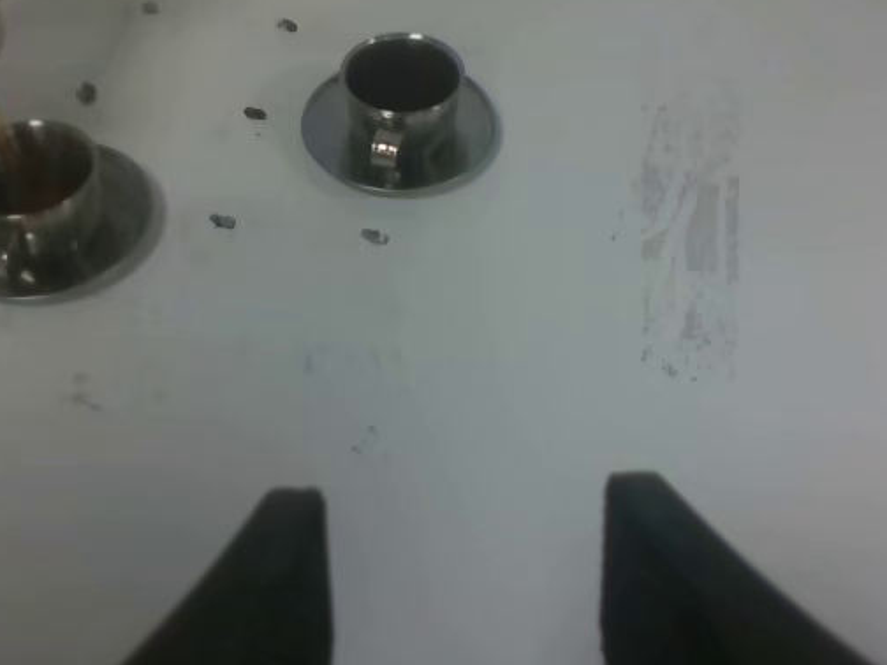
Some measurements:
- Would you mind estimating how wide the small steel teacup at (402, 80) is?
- I'd estimate 5.9 centimeters.
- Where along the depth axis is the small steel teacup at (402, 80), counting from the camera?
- That's 49.9 centimeters.
